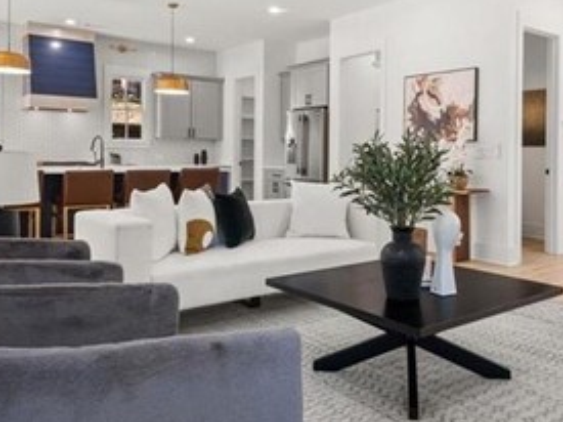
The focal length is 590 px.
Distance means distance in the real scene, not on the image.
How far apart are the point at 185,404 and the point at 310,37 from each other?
8.09 metres

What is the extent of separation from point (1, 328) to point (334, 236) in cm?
300

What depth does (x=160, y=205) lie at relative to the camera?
377 cm

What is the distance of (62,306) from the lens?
173cm

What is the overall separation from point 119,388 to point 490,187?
5.18 metres

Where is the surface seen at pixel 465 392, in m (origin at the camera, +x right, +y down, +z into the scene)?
(0.83, 0.80, 2.65)

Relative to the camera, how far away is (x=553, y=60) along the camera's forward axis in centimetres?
576

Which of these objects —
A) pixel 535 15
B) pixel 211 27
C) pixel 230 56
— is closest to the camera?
pixel 535 15

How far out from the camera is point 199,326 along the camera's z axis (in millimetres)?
3697

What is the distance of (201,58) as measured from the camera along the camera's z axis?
9.82 m

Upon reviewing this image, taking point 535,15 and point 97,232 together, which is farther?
point 535,15

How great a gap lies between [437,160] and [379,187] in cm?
29

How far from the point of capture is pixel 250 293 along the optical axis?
3743 mm

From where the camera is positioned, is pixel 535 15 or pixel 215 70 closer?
pixel 535 15

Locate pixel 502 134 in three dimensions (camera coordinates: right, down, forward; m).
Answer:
(2.15, -0.75, 5.50)

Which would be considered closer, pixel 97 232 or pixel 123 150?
pixel 97 232

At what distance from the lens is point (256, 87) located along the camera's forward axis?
902 cm

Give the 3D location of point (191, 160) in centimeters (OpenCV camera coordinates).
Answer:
(-142, -84, 970)

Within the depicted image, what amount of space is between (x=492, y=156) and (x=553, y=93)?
3.32ft

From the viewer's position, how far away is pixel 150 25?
8.04 meters

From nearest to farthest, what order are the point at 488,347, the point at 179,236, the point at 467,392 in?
the point at 467,392 → the point at 488,347 → the point at 179,236

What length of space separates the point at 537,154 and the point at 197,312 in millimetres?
5106

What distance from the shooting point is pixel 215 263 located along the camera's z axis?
362cm
